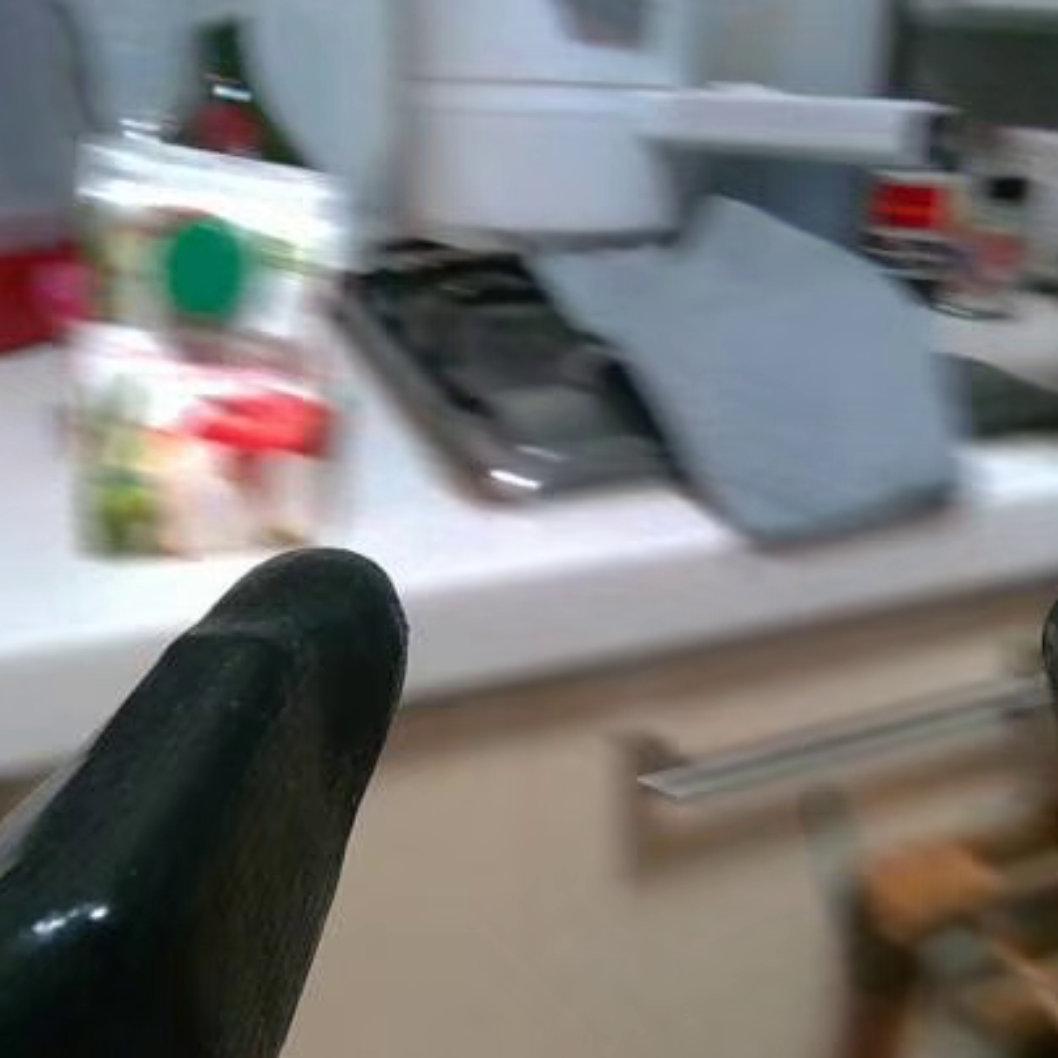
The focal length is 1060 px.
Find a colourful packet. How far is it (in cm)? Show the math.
Location: (197, 353)
Edge pixels: (202, 558), (208, 154)
Apparent span = sqrt((208 - 202)^2 + (558 - 154)^2) = 404 px
True span: about 12.2 cm
Distance from the camera = focal length * true span / apparent span = 1060 * 12.2 / 404 = 32.0 cm
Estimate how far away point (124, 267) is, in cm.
30.4
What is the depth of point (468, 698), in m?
0.352
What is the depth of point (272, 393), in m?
0.323
